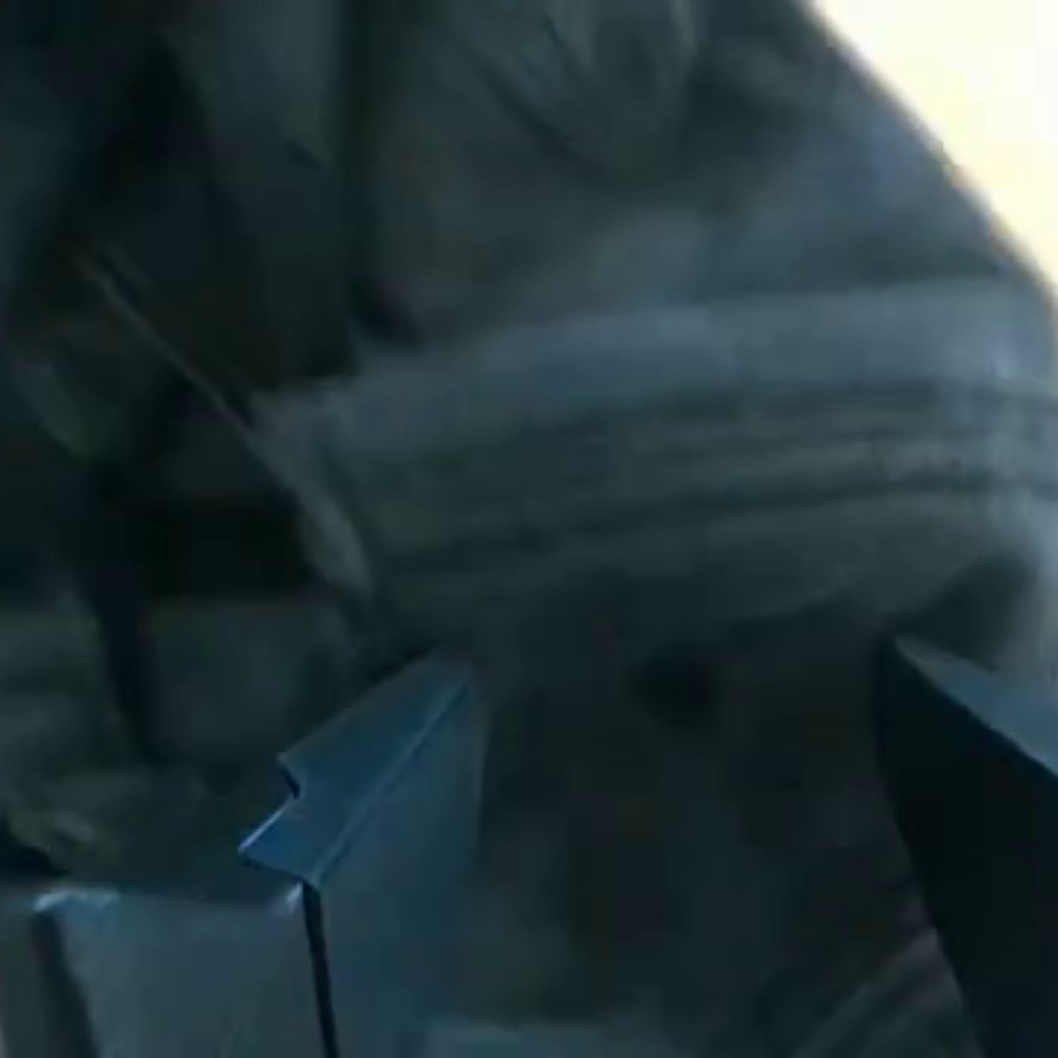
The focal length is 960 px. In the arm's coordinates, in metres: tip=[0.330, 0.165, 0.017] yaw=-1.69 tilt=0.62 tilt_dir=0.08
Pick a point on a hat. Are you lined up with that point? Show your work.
Hat: at (674, 501)
Spot straight below the gripper: (707, 703)
Error right in the image ≈ -0.003 m
Error up in the image ≈ 0.025 m
Image right, in the arm's axes = (cos(yaw), sin(yaw)) = (cos(-1.69), sin(-1.69)) = (-0.119, -0.993)
Image up, in the arm's axes = (-sin(yaw), cos(yaw)) = (0.993, -0.119)
Move = error right × image right + error up × image up = -0.003 × (-0.119, -0.993) + 0.025 × (0.993, -0.119) = (0.025, 0.000) m
New position = tip + move = (0.330, 0.165) + (0.025, 0.000) = (0.355, 0.165) m
Length of the move = √(0.025² + 0.000²) = 0.025 m
Lined up (within 0.02 m)? 0.025 ≥ 0.02, so no
